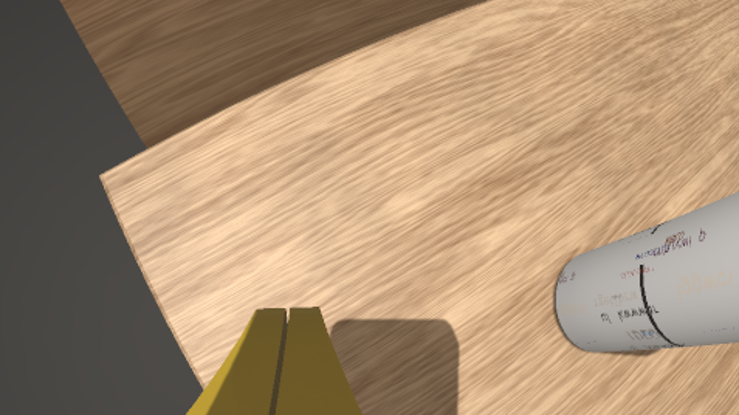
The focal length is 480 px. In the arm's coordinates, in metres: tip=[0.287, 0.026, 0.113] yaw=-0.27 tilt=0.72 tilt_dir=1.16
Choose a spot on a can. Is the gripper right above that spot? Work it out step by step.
Can: at (707, 276)
Going straight down, the gripper lands at: (286, 333)
Gap right in the image ≈ 0.132 m
Gap up in the image ≈ 0.003 m
Image right, in the arm's axes = (cos(yaw), sin(yaw)) = (cos(-0.27), sin(-0.27)) = (0.964, -0.267)
Image up, in the arm's axes = (-sin(yaw), cos(yaw)) = (0.267, 0.964)
Move = gap right · image right + gap up · image up = 0.132 · (0.964, -0.267) + 0.003 · (0.267, 0.964) = (0.128, -0.032) m
Target = tip + move = (0.287, 0.026) + (0.128, -0.032) = (0.415, -0.006) m
Distance to move = √(0.128² + (-0.032)²) = 0.132 m
Lined up (within 0.02 m)? 0.132 ≥ 0.02, so no
